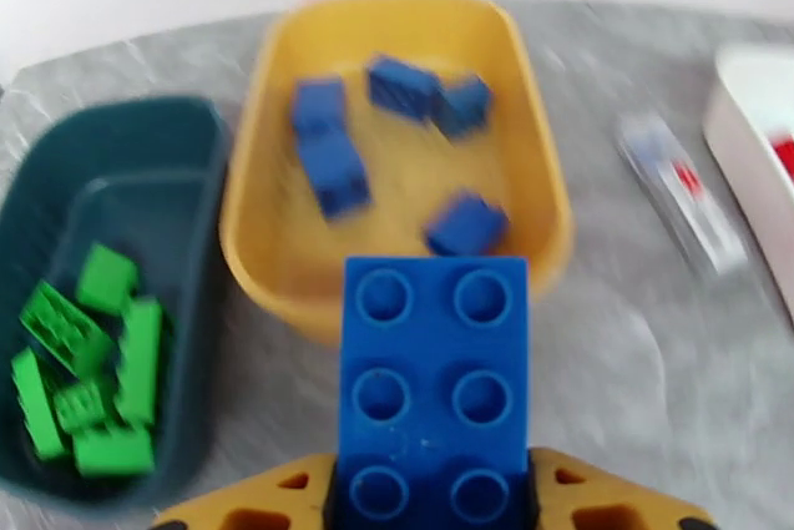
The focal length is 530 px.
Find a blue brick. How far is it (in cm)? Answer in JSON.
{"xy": [401, 89], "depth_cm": 34.2}
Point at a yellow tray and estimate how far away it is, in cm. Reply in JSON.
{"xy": [287, 255], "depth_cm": 29.5}
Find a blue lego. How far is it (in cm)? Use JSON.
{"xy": [429, 494], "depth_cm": 7.1}
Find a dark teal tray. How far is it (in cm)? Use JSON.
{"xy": [121, 175], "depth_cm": 32.0}
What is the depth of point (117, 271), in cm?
26.4
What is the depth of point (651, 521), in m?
0.061
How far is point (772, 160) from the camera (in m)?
0.267
